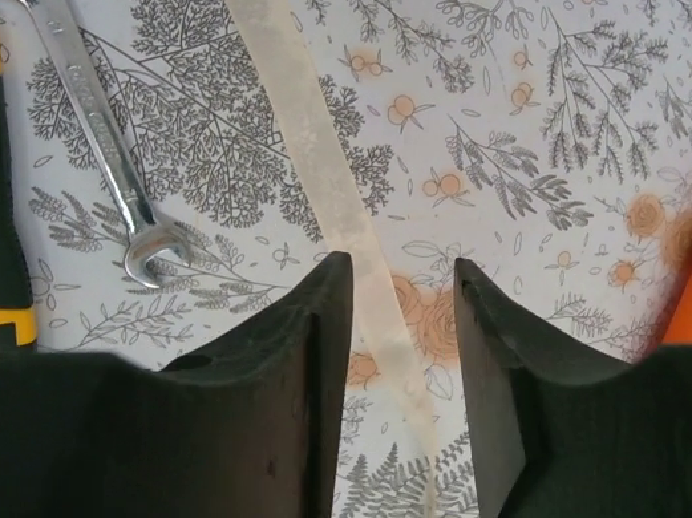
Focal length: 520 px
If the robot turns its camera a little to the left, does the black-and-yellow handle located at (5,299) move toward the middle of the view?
yes

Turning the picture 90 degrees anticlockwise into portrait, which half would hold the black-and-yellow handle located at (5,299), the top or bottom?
bottom

